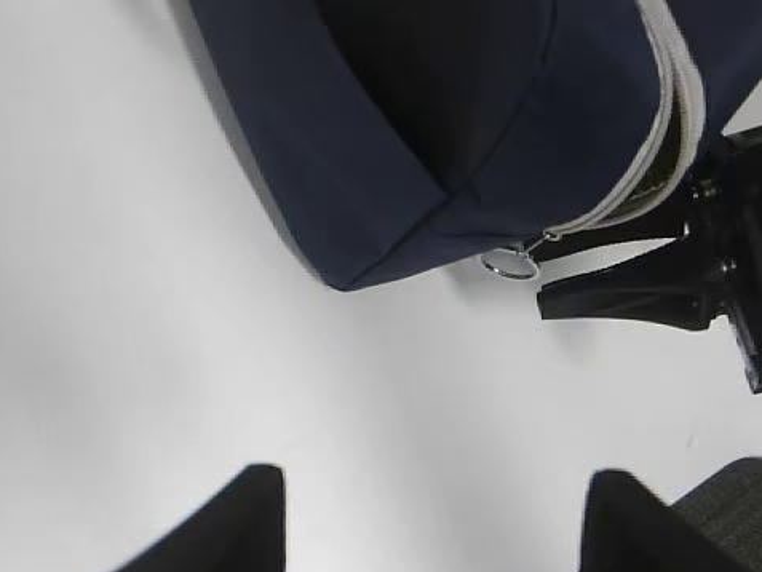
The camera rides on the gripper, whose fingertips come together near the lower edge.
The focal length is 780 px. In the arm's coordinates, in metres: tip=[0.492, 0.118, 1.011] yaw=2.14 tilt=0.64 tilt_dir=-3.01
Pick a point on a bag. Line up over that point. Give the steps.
Bag: pixel (444, 111)
Spot straight below the gripper: (271, 534)
Error right in the image ≈ 0.031 m
Error up in the image ≈ 0.131 m
Image right, in the arm's axes = (cos(yaw), sin(yaw)) = (cos(2.14), sin(2.14)) = (-0.539, 0.842)
Image up, in the arm's axes = (-sin(yaw), cos(yaw)) = (-0.842, -0.539)
Move = error right × image right + error up × image up = 0.031 × (-0.539, 0.842) + 0.131 × (-0.842, -0.539) = (-0.127, -0.045) m
Target = tip + move = (0.492, 0.118) + (-0.127, -0.045) = (0.365, 0.073) m
Distance to move = √((-0.127)² + (-0.045)²) = 0.135 m
Lined up before moving (within 0.02 m)? 0.135 ≥ 0.02, so no
